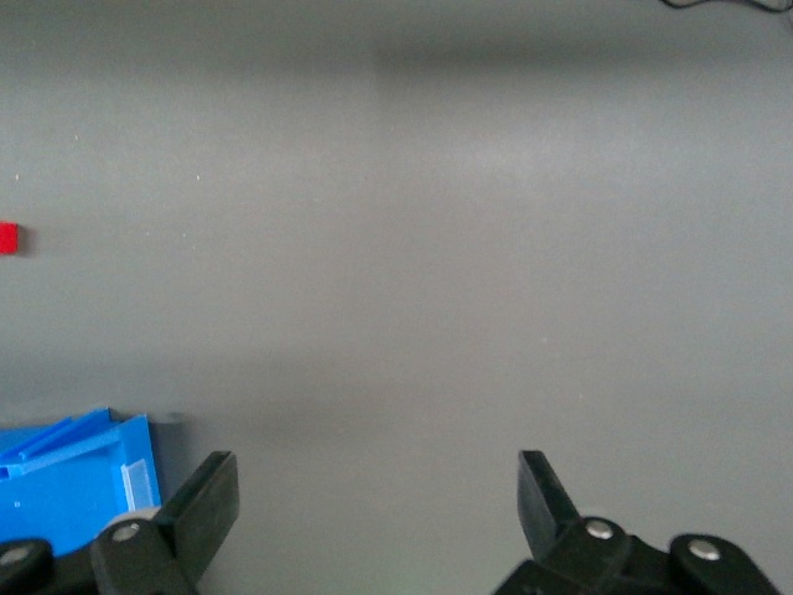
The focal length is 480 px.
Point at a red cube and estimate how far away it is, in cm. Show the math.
Pixel: (9, 229)
Opposite edges: (9, 222), (9, 254)
Span in the image = 254 − 222 = 32 px
Physical span ≈ 3.9 cm
Distance from the camera = focal length × physical span / span in the image = 480 × 3.9 / 32 = 58.5 cm
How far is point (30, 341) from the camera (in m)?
0.602
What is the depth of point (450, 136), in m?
0.549
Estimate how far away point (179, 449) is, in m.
0.623
